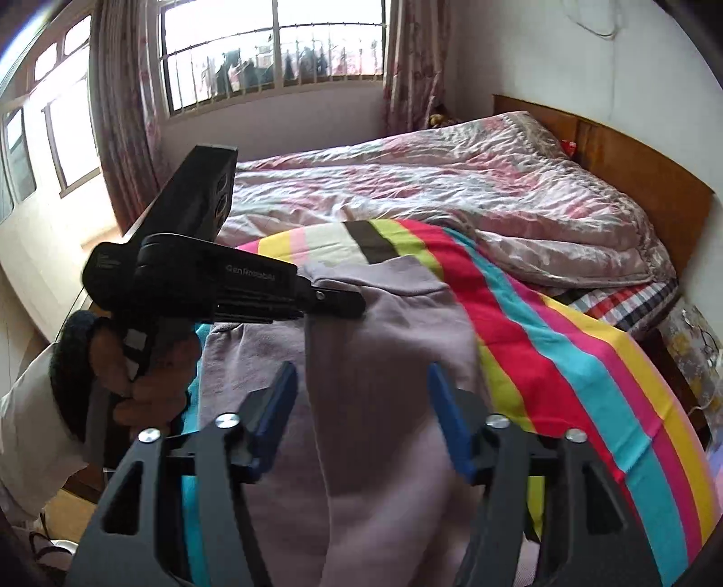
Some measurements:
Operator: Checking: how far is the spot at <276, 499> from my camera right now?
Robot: ~15 cm
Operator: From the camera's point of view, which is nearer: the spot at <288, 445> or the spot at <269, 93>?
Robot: the spot at <288, 445>
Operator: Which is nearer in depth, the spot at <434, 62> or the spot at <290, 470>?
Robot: the spot at <290, 470>
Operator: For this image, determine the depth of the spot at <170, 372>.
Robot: ~12 cm
